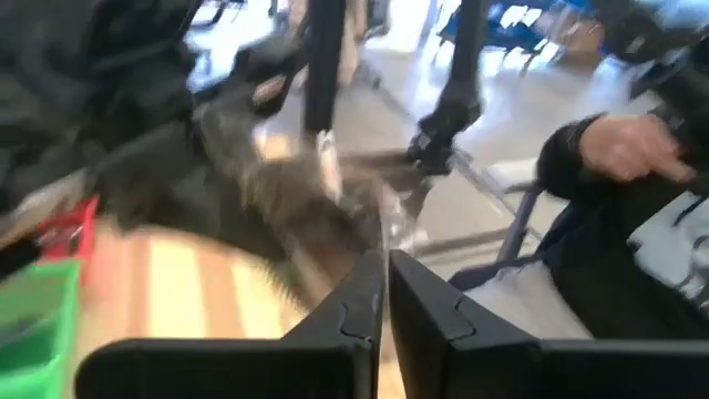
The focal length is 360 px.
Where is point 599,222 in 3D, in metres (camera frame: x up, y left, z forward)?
(-0.039, -0.491, 0.718)

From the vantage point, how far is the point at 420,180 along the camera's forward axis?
668mm

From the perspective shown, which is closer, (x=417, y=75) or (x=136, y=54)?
(x=136, y=54)

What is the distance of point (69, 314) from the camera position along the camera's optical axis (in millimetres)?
299

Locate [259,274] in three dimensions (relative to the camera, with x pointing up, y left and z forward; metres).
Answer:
(-0.086, 0.118, 0.435)

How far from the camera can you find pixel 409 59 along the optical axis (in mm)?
4473

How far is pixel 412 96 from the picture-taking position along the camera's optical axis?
3468 millimetres

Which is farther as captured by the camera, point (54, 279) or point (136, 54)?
point (54, 279)

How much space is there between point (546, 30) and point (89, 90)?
5.626 m

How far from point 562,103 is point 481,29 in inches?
168.95

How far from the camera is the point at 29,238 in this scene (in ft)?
0.491

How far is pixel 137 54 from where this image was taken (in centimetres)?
15.1

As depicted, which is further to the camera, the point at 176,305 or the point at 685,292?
the point at 685,292

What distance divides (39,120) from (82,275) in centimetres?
31.8

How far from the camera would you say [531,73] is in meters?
4.932

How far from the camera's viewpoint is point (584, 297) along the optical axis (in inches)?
27.20

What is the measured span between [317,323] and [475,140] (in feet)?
10.242
